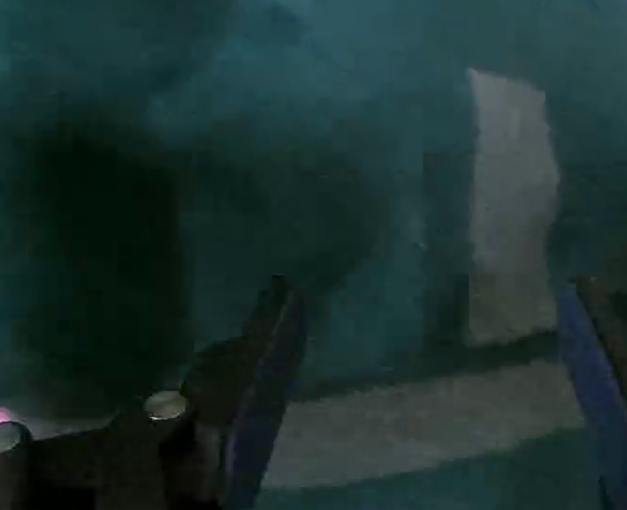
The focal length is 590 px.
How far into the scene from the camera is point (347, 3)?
0.19 metres

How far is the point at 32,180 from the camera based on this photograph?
0.15 meters

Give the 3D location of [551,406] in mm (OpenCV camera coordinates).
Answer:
(83, 58, 196)

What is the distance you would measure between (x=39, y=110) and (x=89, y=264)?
4.4 centimetres

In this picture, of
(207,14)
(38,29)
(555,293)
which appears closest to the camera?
(38,29)

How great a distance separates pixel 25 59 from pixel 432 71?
0.431 feet

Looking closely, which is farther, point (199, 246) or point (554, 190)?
point (554, 190)

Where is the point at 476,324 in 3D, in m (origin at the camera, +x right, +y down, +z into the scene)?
(0.052, 0.024, 0.187)

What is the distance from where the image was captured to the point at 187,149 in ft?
0.54

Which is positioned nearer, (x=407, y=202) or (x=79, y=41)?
(x=79, y=41)

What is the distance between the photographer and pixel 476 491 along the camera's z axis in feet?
0.62

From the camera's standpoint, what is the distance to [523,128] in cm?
19.2

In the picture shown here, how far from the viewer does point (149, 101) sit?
0.16 meters

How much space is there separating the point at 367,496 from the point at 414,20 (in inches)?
6.37

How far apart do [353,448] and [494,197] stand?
9.4 centimetres

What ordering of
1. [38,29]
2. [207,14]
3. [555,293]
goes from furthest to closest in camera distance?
[555,293] → [207,14] → [38,29]

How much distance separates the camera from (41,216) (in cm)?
15.2

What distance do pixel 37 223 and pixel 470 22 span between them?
0.527 feet

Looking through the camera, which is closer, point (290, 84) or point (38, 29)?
point (38, 29)

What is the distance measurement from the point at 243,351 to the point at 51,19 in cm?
11.5

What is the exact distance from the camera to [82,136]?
0.507ft

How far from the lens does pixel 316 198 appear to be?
0.570 feet

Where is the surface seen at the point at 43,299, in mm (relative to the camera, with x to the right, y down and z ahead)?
(-76, 15, 151)
